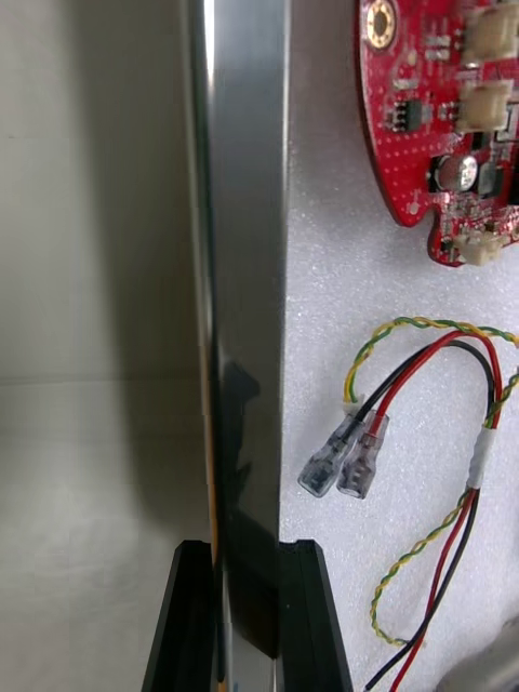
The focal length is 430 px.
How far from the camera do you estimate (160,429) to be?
114mm

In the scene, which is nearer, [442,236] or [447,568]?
[442,236]

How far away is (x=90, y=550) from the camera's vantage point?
0.117 meters

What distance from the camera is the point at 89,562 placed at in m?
0.118

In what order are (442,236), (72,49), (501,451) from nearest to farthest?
(72,49)
(442,236)
(501,451)

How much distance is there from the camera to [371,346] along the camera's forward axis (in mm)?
142

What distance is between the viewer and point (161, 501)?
4.79 inches

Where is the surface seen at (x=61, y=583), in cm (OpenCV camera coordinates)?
(-5.2, 6.6, 11.7)

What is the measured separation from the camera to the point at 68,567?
11.6cm

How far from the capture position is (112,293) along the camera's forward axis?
0.318 ft

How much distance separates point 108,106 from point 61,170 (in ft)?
0.052

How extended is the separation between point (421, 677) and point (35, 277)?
11.56 inches

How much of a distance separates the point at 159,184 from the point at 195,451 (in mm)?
71

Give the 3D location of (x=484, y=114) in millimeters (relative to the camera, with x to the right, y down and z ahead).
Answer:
(58, -58, 105)

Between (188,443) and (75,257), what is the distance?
57 mm

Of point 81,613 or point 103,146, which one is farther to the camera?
point 81,613

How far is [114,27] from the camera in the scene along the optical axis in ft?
0.261
